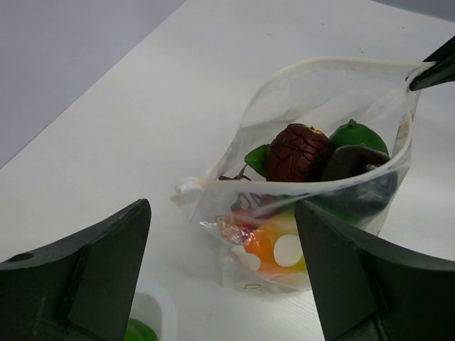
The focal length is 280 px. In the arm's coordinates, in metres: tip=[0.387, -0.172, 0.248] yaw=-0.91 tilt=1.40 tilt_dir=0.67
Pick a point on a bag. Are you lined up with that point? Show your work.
Bag: pixel (313, 114)
Spot straight below the gripper: (234, 281)
Offset right in the image ≈ 0.082 m
Offset up in the image ≈ 0.129 m
Image right, in the arm's axes = (cos(yaw), sin(yaw)) = (cos(-0.91), sin(-0.91)) = (0.614, -0.790)
Image up, in the arm's axes = (-sin(yaw), cos(yaw)) = (0.790, 0.614)
Move = offset right × image right + offset up × image up = 0.082 × (0.614, -0.790) + 0.129 × (0.790, 0.614) = (0.152, 0.014) m
Target = tip + move = (0.387, -0.172) + (0.152, 0.014) = (0.539, -0.158) m
Distance to move = √(0.152² + 0.014²) = 0.153 m
Lined up (within 0.02 m)? 0.153 ≥ 0.02, so no
